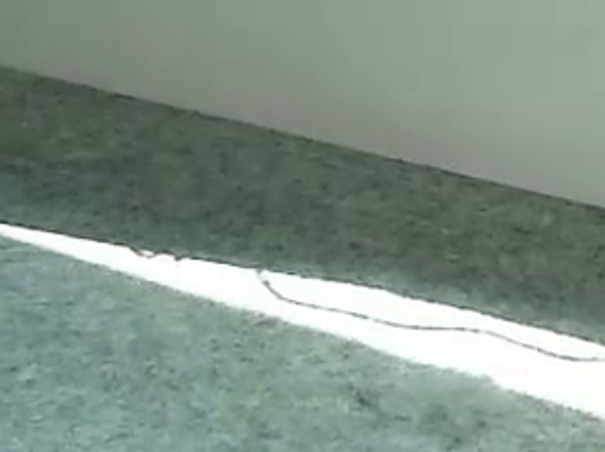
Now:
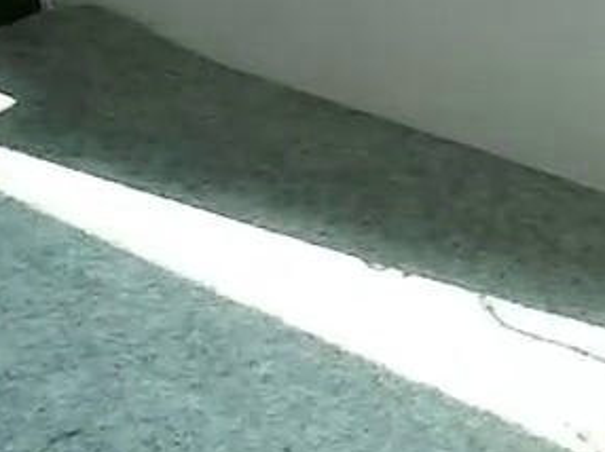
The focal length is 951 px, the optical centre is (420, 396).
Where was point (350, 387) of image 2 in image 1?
[122, 382]
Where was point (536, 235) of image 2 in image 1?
[312, 204]
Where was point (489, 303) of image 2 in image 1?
[266, 277]
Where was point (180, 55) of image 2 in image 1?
out of view
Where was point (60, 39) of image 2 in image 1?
out of view
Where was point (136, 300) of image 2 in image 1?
out of view
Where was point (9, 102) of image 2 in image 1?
out of view
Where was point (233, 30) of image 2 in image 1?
out of view
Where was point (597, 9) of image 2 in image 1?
out of view
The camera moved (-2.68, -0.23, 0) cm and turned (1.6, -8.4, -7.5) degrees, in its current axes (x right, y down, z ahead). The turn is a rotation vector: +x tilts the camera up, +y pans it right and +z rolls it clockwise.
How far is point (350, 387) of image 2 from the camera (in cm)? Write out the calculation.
In image 1: (122, 382)
Lens distortion: small
Corrected for the turn = (122, 382) rotated by (-1.6, 8.4, 7.5) degrees = (272, 380)
Shift in x = 272 − 350 = -78 px
Pixels from centre = 272 − 420 = -148 px
Depth = (focal length × move right − pixels from centre × move ahead) / shift = (951 × (-2.68) − (-148) × 0) / (-78) = (-2548.68 − 0) / (-78) = -2548.68 / (-78) = 32.7 cm
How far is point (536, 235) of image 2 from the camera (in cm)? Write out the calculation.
In image 1: (312, 204)
Lens distortion: small
Corrected for the turn = (312, 204) rotated by (-1.6, 8.4, 7.5) degrees = (476, 229)
Shift in x = 476 − 536 = -60 px
Pixels from centre = 476 − 420 = 56 px
Depth = (focal length × move right − pixels from centre × move ahead) / shift = (951 × (-2.68) − 56 × 0) / (-60) = (-2548.68 − 0) / (-60) = -2548.68 / (-60) = 42.5 cm
